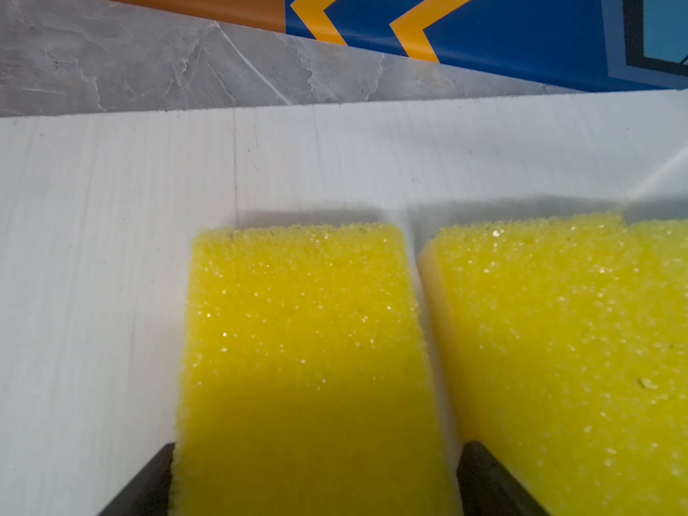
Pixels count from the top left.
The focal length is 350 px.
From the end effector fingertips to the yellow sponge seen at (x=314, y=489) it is 0.014 meters.
